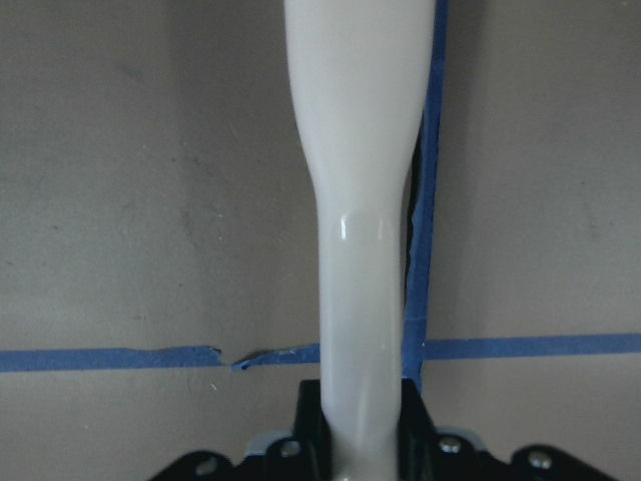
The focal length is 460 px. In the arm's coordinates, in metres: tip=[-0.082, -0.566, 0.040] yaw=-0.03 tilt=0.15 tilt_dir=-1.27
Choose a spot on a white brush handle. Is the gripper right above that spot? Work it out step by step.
White brush handle: at (357, 52)
Spot straight below the gripper: (357, 411)
Error right in the picture ~ -0.002 m
Error up in the picture ~ 0.114 m
Picture right, in the arm's axes = (cos(yaw), sin(yaw)) = (cos(-0.03), sin(-0.03)) = (1.000, -0.030)
Picture up, in the arm's axes = (-sin(yaw), cos(yaw)) = (0.030, 1.000)
Move = error right * picture right + error up * picture up = -0.002 * (1.000, -0.030) + 0.114 * (0.030, 1.000) = (0.001, 0.114) m
Goal = tip + move = (-0.082, -0.566) + (0.001, 0.114) = (-0.081, -0.452) m
Length of the move = sqrt(0.001**2 + 0.114**2) = 0.114 m
Lined up (within 0.02 m)? 0.114 >= 0.02, so no
